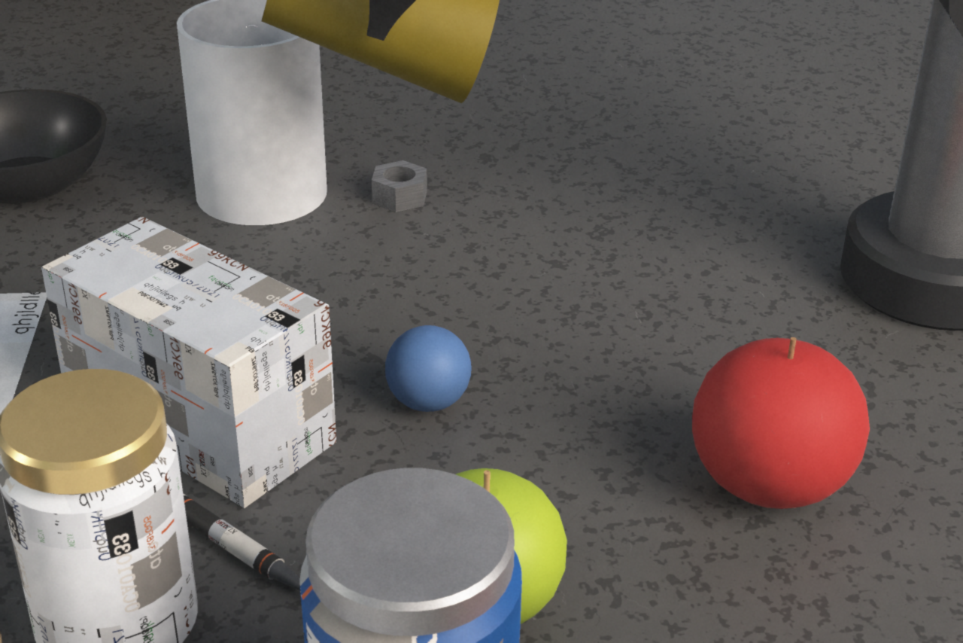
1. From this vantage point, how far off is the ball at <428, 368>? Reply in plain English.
The depth of the ball at <428, 368> is 683 mm.
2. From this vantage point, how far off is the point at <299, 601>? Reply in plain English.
The depth of the point at <299, 601> is 601 mm.
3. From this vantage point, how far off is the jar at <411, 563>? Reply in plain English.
The depth of the jar at <411, 563> is 464 mm.
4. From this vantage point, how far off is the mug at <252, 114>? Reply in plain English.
The depth of the mug at <252, 114> is 820 mm.
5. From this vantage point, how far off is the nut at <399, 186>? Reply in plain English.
The depth of the nut at <399, 186> is 869 mm.
